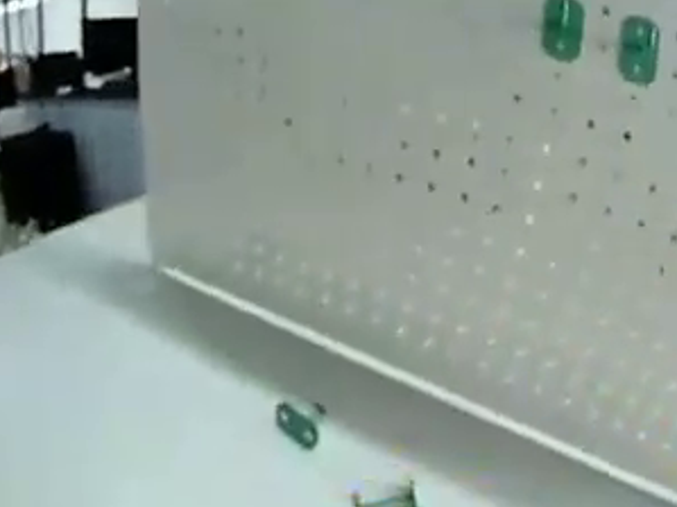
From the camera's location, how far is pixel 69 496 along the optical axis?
0.837 ft

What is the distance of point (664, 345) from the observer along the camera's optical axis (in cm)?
28.9

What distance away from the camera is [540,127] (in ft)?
0.967

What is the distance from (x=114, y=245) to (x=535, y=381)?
53.4 cm

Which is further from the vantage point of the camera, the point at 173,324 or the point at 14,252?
the point at 14,252

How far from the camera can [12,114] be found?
250.8cm

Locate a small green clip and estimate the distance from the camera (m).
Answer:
(300, 424), 0.337 m

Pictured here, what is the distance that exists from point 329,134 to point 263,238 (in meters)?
0.126

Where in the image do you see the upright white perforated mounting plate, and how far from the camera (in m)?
[519,209], 0.321 m

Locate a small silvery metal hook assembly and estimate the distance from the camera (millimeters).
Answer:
(392,503), 297 millimeters

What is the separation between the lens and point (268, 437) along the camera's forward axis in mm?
339

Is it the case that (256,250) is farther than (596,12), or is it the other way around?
(256,250)

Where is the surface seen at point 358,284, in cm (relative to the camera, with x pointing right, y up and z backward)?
(1.8, -2.6, -41.2)

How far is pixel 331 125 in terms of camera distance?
37.3 cm

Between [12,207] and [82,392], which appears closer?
[82,392]

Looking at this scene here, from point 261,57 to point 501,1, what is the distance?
201 mm

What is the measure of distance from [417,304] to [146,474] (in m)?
0.247

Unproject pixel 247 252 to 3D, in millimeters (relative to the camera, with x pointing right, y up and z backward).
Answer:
(-88, 2, -465)

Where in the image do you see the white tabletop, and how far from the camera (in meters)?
[66, 410], 0.327 meters

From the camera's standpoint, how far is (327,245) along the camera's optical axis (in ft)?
1.361

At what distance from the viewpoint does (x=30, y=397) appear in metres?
0.331
